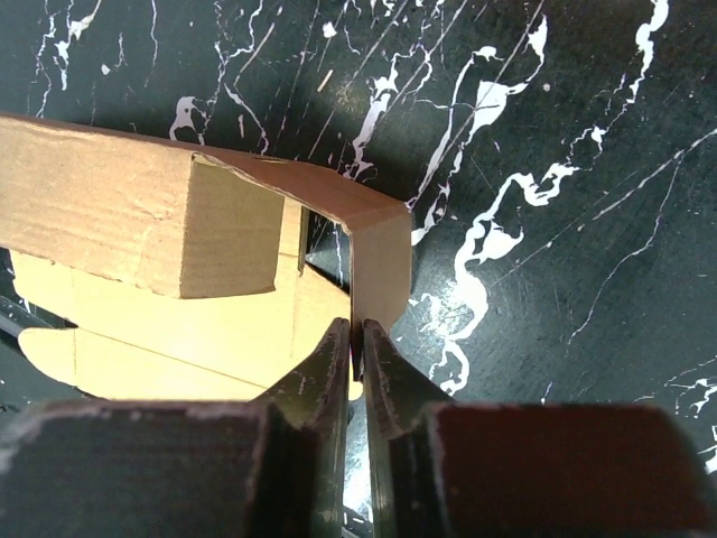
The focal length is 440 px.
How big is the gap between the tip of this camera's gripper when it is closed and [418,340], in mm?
90

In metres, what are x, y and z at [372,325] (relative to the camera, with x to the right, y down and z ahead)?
(0.003, 0.016, 0.134)

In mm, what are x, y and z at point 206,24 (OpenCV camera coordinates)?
(-78, -124, 217)

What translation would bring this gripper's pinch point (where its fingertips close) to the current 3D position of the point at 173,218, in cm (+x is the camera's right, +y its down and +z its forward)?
(-6.0, -3.8, -0.6)

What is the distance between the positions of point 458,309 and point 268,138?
130 mm

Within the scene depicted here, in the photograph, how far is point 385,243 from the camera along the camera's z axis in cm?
16.1

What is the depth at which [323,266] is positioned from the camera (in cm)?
23.6

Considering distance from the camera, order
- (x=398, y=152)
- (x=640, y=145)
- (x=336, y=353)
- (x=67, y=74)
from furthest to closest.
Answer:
(x=67, y=74) → (x=398, y=152) → (x=640, y=145) → (x=336, y=353)

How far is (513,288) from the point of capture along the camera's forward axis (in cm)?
20.8

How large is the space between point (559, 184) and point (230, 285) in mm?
143

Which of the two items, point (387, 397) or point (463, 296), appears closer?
point (387, 397)

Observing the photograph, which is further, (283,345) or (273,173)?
(283,345)

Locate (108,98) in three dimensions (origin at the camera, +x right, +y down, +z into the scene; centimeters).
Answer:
(-14.6, -10.1, 24.9)

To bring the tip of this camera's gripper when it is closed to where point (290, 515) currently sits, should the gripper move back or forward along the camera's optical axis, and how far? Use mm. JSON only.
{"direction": "back", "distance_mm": 101}

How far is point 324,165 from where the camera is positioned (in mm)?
219

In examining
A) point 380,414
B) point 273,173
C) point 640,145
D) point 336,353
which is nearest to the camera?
point 380,414

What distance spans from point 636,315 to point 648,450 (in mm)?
191

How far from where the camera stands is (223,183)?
0.491 feet

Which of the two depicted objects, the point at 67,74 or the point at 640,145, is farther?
the point at 67,74

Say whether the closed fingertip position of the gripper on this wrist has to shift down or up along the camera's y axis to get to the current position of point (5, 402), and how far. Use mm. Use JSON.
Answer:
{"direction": "down", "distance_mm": 91}

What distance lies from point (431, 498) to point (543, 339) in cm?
19.2

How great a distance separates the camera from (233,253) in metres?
0.16

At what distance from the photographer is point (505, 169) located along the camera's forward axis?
0.19 metres

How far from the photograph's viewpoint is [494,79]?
0.18 meters

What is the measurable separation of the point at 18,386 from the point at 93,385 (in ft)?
0.30

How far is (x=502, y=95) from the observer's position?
0.18 m

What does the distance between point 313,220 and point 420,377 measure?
151 millimetres
